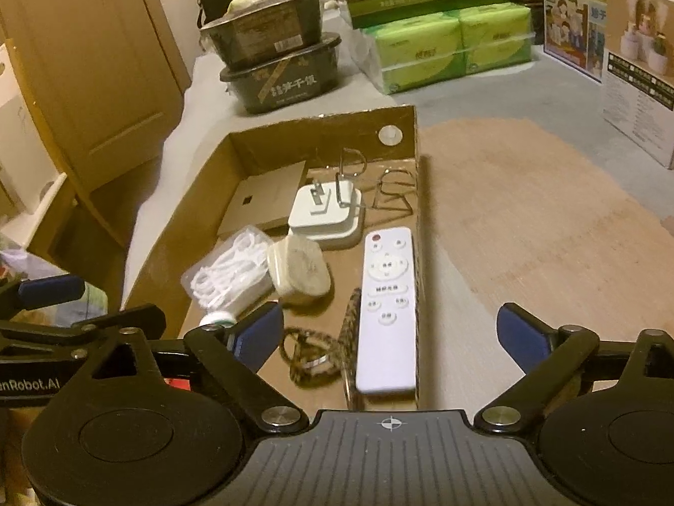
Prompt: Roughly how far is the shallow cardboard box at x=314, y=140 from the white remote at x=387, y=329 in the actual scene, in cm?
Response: 23.4 cm

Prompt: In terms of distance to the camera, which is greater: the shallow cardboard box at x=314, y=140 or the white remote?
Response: the shallow cardboard box

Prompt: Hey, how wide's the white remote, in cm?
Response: 3.8 cm

